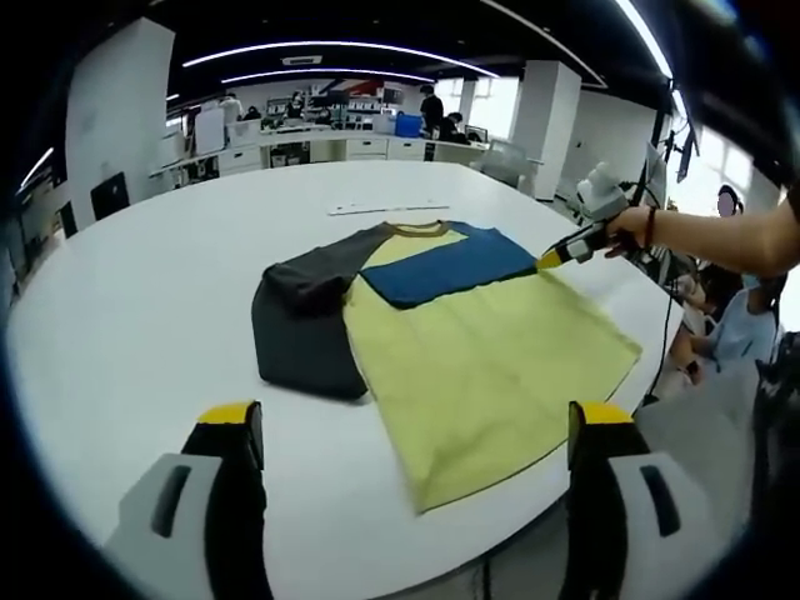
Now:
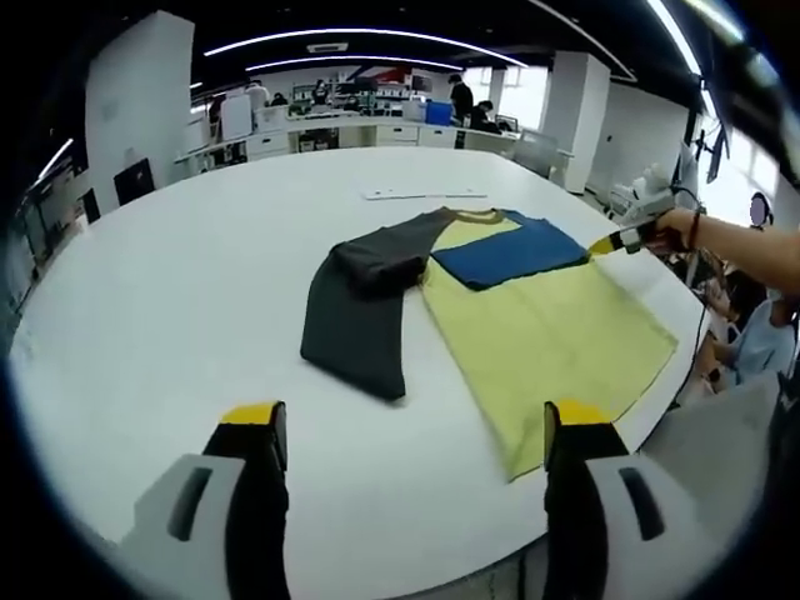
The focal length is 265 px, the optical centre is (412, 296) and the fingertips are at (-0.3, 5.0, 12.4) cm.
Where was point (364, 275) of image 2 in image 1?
[294, 296]
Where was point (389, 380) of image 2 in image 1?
[348, 387]
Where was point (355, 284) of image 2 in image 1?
[288, 304]
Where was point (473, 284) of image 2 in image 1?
[398, 303]
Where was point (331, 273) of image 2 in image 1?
[267, 294]
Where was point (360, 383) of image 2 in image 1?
[321, 392]
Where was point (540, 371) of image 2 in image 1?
[470, 394]
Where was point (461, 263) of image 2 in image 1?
[390, 281]
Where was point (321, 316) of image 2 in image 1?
[267, 335]
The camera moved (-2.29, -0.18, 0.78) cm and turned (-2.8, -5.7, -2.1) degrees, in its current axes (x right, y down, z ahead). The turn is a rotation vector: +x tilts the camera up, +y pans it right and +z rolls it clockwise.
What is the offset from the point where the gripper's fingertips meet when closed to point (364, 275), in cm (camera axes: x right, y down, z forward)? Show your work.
Same point in image 1: (294, 296)
Lens distortion: too large to triangulate
Depth ≈ 29.5 cm
Right of the camera = (x - centre x) × depth / focal length = (364 - 412) × 29.5 / 265 = -5.3 cm
Down from the camera = (y - centre y) × depth / focal length = (275 - 296) × 29.5 / 265 = -2.3 cm
From the fingertips = (right, down, depth) - fingertips = (-5.3, -2.3, 29.5) - (-0.3, 5.0, 12.4) = (-5.0, -7.3, 17.1) cm
Is that point where the fingertips would close? no
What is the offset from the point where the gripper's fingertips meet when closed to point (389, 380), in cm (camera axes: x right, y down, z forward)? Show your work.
Same point in image 1: (348, 387)
Lens distortion: too large to triangulate
Depth ≈ 21.2 cm
Right of the camera ≈ -1.9 cm
Down from the camera ≈ 7.0 cm
From the fingertips = (right, down, depth) - fingertips = (-1.9, 7.0, 21.2) - (-0.3, 5.0, 12.4) = (-1.6, 2.0, 8.8) cm
Is that point where the fingertips would close? no
